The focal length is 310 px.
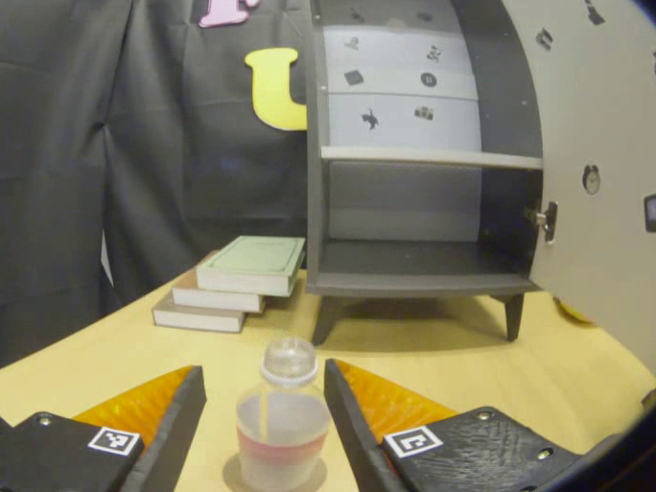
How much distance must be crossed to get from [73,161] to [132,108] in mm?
294

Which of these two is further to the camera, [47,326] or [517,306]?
[47,326]

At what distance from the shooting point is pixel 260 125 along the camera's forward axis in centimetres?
83.4

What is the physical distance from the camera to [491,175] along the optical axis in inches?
24.23

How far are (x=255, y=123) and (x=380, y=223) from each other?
19.93 inches

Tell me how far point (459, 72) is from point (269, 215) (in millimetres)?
728

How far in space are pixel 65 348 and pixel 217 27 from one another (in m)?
1.182

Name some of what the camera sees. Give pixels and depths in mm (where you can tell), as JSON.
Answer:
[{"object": "clear bottle", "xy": [281, 428]}, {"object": "cabinet", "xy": [420, 127], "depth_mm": 662}]

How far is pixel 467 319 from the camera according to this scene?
0.595 metres

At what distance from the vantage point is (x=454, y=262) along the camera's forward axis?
22.19 inches

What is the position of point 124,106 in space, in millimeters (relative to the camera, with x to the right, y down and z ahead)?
(-685, -541, 777)

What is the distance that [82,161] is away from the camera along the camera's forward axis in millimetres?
719

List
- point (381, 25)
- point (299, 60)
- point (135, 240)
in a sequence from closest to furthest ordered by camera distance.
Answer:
point (381, 25)
point (299, 60)
point (135, 240)

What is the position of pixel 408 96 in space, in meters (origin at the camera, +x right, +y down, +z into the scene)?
(0.212, -0.396, 0.643)

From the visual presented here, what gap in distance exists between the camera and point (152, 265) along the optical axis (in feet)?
3.192

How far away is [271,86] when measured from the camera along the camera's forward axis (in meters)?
0.804

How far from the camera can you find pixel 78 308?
2.434ft

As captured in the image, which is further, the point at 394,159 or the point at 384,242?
the point at 384,242
